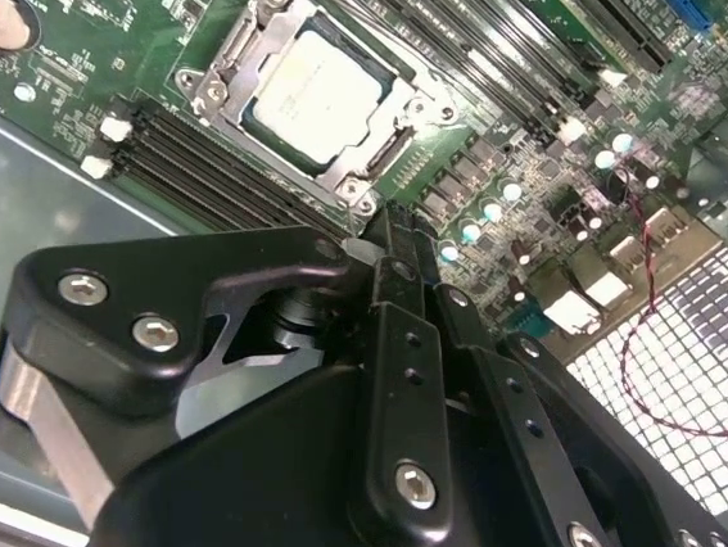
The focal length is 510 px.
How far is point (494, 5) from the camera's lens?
0.621 feet

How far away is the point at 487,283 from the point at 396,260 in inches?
5.90

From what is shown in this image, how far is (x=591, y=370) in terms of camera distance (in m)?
0.231

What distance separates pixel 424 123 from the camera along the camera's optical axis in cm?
21.4

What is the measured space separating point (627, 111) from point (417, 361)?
0.600 feet

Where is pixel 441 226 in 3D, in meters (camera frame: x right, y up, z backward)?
(0.037, 0.022, -0.244)

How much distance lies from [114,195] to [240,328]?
0.518 feet

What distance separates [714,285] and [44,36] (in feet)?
0.936

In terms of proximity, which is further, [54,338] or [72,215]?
[72,215]

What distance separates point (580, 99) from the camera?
0.647ft

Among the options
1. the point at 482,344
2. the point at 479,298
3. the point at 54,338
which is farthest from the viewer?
the point at 479,298

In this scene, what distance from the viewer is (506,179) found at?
229 mm

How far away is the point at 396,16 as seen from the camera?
0.631ft

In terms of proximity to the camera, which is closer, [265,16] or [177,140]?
[265,16]

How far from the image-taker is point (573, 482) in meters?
0.075

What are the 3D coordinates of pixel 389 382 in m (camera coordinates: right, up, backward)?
(0.004, -0.017, -0.078)

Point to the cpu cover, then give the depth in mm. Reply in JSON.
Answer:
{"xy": [244, 53], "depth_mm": 196}

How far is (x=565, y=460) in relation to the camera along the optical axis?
0.079 m
